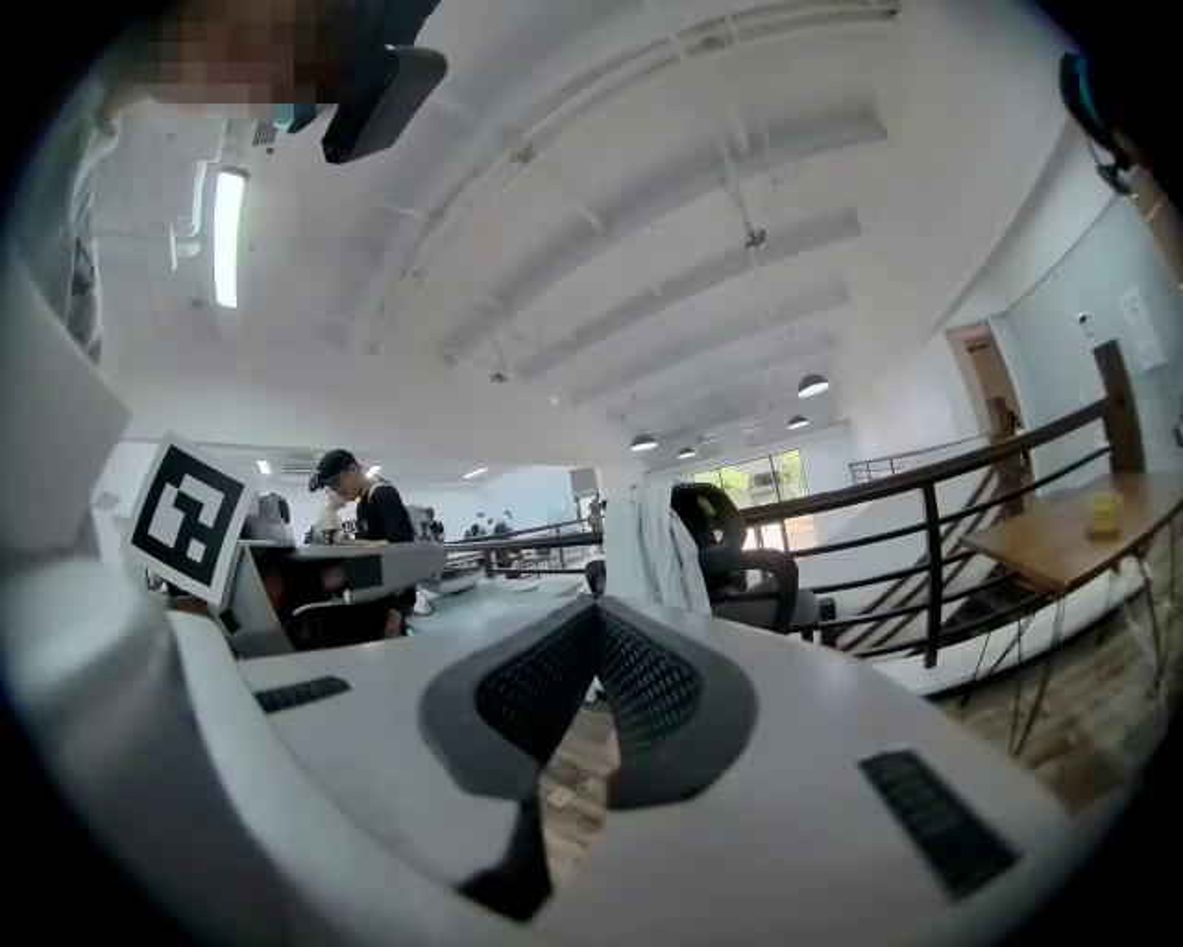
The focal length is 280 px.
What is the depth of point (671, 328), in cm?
375.5
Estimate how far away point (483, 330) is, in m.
3.193
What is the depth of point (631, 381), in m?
4.937
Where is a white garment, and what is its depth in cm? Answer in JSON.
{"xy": [651, 541], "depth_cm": 49.3}
